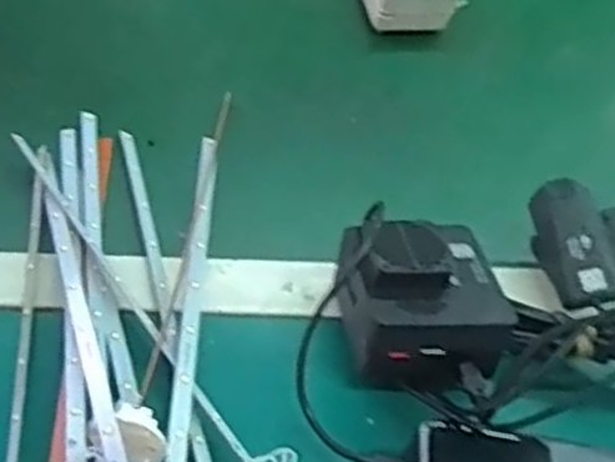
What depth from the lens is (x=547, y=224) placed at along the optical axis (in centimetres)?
53.3

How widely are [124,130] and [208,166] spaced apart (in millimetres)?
68

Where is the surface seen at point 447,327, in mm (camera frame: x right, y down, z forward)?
(65, 48, 458)

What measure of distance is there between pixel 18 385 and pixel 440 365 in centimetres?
22.0

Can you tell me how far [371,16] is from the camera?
68.4 cm

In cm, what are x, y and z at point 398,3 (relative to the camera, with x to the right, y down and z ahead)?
(6.4, -17.3, 67.4)

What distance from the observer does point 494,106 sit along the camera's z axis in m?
0.647

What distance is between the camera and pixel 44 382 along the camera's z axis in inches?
17.27

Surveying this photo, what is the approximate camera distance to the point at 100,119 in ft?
1.911

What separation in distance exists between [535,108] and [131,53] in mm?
304

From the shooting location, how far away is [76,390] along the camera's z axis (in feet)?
1.361

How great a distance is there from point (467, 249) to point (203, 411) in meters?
0.169

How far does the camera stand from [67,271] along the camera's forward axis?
1.550ft

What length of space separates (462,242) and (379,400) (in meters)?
0.098

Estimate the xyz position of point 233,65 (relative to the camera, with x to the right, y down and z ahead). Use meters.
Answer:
(-0.061, -0.132, 0.681)

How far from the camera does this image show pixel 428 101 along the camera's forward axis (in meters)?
0.641

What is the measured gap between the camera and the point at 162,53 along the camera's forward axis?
68.5cm
